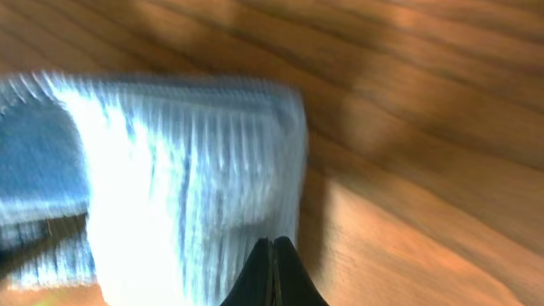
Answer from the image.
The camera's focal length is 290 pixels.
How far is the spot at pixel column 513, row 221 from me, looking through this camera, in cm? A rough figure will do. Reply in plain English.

9 centimetres from the camera.

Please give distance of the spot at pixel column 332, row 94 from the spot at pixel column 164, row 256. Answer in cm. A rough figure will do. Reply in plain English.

Approximately 9 centimetres.

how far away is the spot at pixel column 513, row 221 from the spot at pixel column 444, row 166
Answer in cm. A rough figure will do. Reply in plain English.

3 centimetres

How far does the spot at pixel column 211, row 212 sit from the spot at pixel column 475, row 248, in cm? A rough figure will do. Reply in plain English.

Roughly 9 centimetres in a straight line.

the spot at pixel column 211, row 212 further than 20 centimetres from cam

no

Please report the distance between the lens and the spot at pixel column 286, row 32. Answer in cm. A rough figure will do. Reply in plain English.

10 centimetres from the camera.

